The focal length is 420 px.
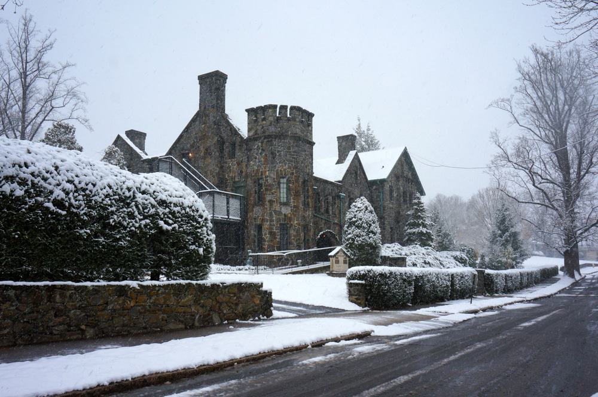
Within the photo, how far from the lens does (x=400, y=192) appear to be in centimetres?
4266

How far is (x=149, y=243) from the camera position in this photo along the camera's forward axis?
9938mm

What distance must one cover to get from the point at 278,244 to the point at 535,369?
71.9 feet

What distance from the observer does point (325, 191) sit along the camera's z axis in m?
33.0

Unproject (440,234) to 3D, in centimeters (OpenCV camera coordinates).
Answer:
(1603, 410, 4728)

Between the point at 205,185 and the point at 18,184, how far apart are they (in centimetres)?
2389

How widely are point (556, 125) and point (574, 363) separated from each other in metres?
36.1

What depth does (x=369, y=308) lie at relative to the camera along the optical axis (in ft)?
50.8

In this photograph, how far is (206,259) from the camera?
35.6ft

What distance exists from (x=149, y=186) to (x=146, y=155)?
92.3 ft

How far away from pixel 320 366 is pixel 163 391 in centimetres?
258

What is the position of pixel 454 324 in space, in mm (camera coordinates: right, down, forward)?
(4694, 3811, 12570)

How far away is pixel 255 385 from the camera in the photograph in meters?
5.82

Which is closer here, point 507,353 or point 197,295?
point 507,353

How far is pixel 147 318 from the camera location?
9273 millimetres

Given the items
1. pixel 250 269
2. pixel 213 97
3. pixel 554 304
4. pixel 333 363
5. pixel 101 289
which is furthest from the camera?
pixel 213 97

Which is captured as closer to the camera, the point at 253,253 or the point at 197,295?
the point at 197,295

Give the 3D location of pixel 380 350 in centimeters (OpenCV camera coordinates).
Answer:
(164, 305, 836)

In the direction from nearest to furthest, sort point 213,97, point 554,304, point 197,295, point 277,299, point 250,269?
point 197,295 → point 277,299 → point 554,304 → point 250,269 → point 213,97

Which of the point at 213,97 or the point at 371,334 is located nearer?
the point at 371,334

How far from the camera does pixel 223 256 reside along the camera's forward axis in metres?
28.0

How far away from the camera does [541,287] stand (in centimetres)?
3098

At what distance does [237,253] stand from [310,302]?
14166mm
